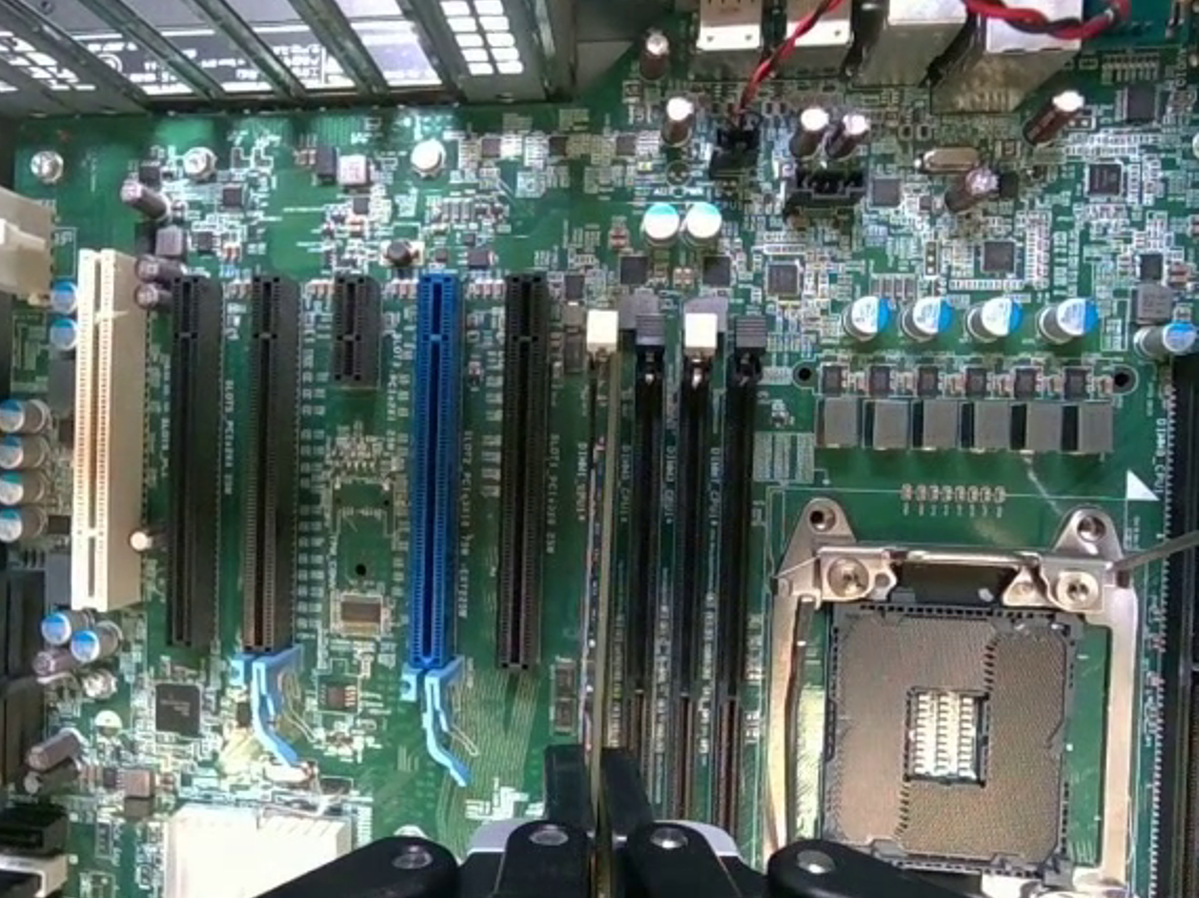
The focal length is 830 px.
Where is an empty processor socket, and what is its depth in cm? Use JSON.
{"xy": [947, 724], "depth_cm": 18.3}
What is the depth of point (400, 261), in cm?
19.8
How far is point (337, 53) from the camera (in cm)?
17.6
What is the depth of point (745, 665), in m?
0.188
